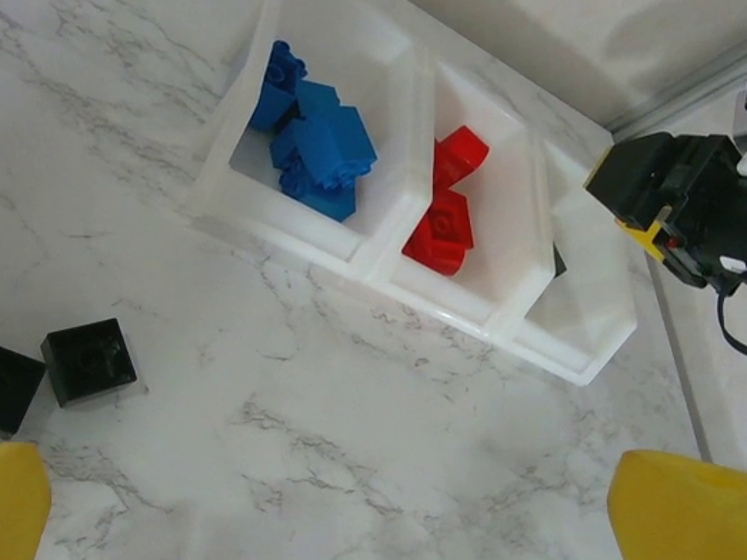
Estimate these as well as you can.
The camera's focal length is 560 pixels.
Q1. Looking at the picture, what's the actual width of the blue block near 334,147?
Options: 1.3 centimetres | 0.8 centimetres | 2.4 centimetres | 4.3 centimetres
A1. 4.3 centimetres

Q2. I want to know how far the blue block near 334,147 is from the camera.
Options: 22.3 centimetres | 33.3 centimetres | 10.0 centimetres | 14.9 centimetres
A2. 33.3 centimetres

